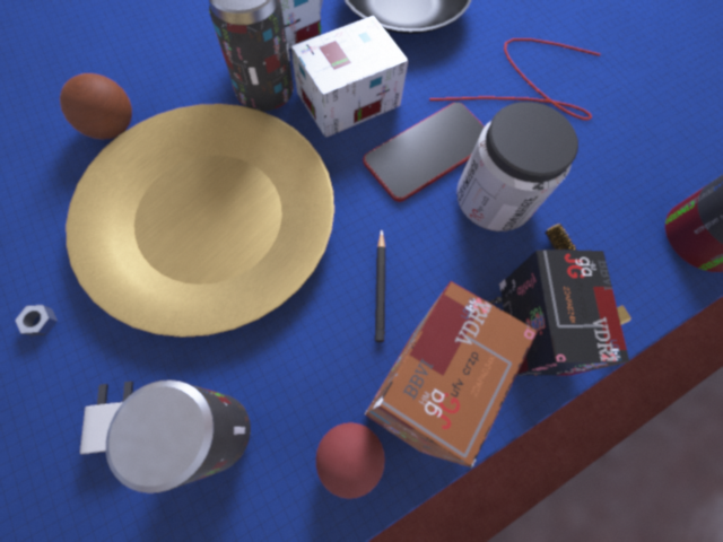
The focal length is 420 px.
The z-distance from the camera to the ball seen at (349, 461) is 317 millimeters.
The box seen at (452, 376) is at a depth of 238 millimeters.
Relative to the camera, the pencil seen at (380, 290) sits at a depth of 417 millimeters.
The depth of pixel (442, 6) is 568 millimeters.
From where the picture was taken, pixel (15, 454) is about 361 millimeters away.
